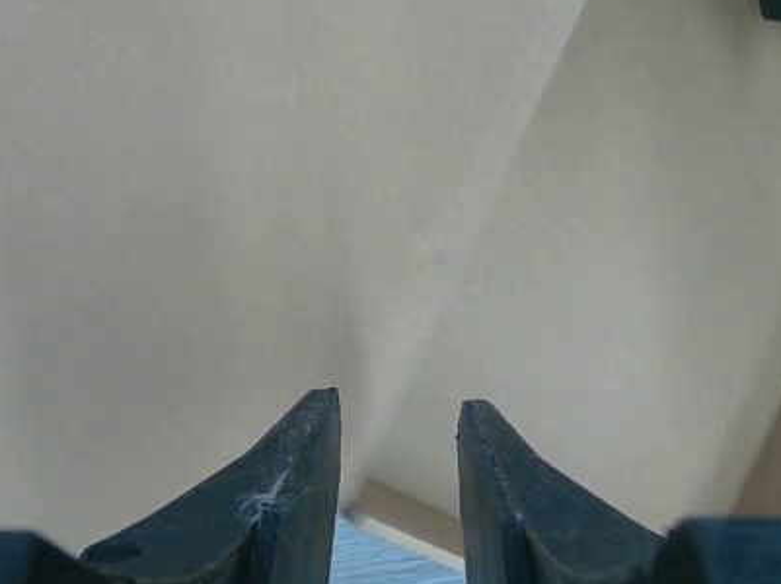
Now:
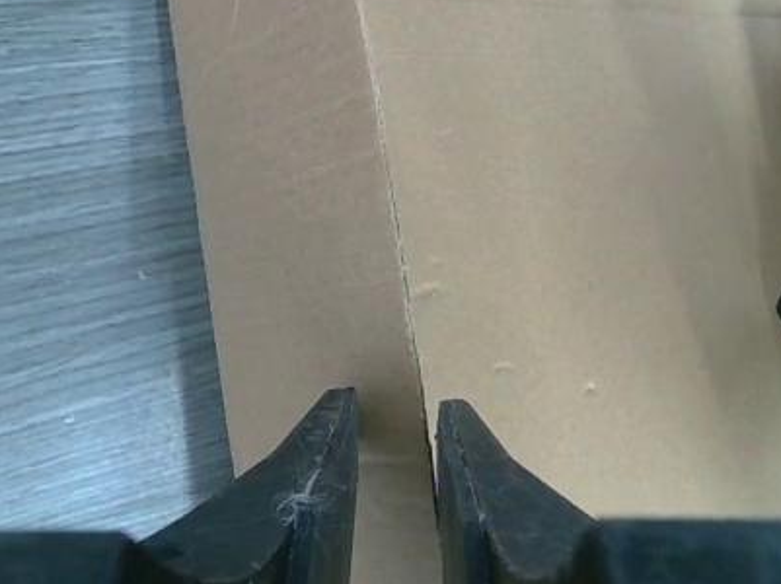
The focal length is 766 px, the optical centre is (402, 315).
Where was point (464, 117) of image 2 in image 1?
out of view
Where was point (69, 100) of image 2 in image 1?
out of view
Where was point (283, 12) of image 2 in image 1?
out of view
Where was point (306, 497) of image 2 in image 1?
on the gripper
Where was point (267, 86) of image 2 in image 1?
out of view
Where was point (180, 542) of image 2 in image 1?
on the gripper
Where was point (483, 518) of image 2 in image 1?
on the gripper
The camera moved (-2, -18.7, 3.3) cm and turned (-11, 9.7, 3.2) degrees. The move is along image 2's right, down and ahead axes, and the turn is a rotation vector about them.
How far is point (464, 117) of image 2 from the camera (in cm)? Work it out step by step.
In image 1: out of view, so can't triangulate
Depth: about 22.3 cm
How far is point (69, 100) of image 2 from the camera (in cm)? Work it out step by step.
In image 1: out of view, so can't triangulate
Depth: about 18.3 cm
